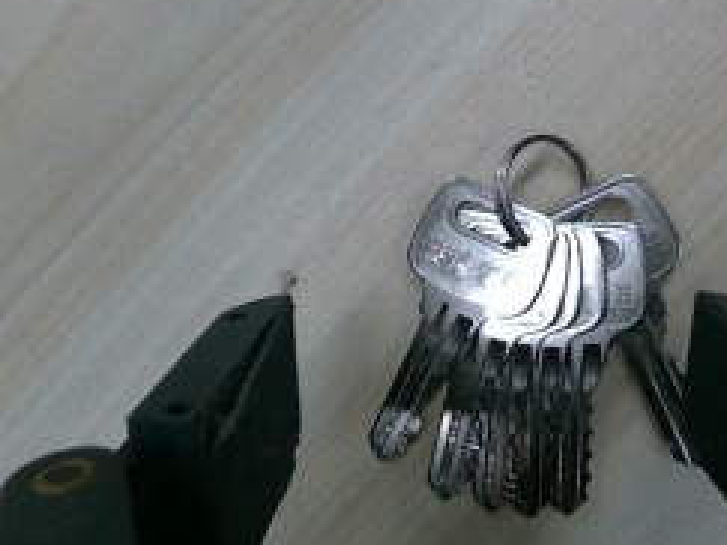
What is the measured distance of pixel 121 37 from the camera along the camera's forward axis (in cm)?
13.5

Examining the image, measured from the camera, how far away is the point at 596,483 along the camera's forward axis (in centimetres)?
11.3

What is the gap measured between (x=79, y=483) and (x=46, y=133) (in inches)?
3.60

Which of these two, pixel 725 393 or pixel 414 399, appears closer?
pixel 725 393

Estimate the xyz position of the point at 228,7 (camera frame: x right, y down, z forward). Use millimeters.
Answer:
(-26, -51, 131)

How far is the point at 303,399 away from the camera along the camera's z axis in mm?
123

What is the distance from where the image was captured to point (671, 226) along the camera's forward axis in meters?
0.112

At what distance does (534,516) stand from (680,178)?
0.067 m

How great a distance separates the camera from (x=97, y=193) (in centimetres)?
13.3

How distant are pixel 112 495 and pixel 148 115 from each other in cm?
8.8

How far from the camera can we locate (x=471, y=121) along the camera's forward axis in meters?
0.121

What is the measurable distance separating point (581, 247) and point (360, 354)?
4.5cm

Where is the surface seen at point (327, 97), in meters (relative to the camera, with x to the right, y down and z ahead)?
(-0.006, -0.033, 0.126)

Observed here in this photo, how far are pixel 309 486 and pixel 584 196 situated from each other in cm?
7.4

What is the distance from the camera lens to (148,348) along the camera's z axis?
12.9 cm

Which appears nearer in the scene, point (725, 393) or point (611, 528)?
point (725, 393)

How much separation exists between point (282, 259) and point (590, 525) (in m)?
0.075

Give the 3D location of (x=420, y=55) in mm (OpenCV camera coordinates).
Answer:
(11, -41, 124)

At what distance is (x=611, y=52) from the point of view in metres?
0.117

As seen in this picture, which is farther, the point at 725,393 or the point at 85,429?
the point at 85,429

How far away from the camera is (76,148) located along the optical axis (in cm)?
13.5
